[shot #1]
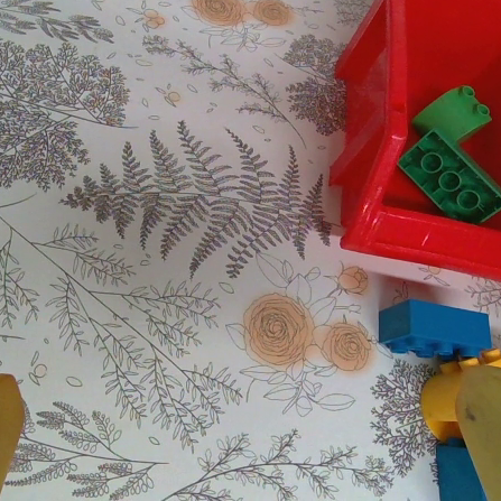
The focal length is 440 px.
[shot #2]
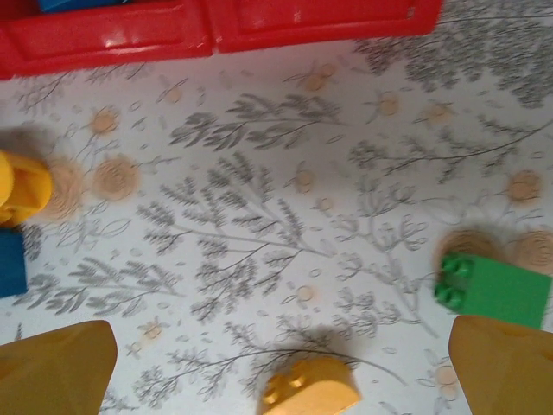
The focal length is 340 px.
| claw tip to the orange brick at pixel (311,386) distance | 93 millimeters |
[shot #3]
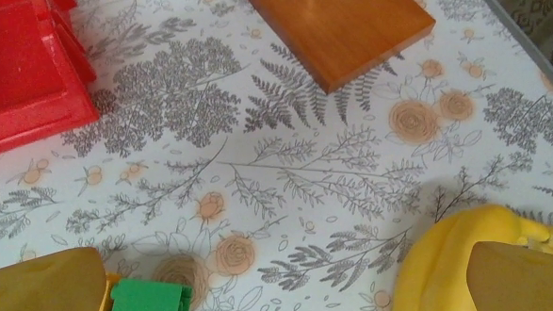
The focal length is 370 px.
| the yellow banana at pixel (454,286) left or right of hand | right |
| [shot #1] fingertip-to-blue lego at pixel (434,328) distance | 167 millimeters |
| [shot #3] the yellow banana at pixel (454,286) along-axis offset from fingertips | 68 millimeters |
